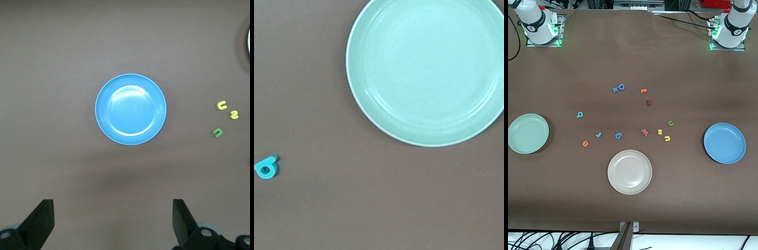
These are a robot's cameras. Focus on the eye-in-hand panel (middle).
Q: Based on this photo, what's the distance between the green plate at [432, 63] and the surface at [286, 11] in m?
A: Just about 0.181 m.
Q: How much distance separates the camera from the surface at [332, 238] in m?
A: Roughly 0.602 m.
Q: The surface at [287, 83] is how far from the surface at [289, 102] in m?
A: Roughly 0.023 m.
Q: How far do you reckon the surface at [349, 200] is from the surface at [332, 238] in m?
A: Around 0.063 m, point to point.
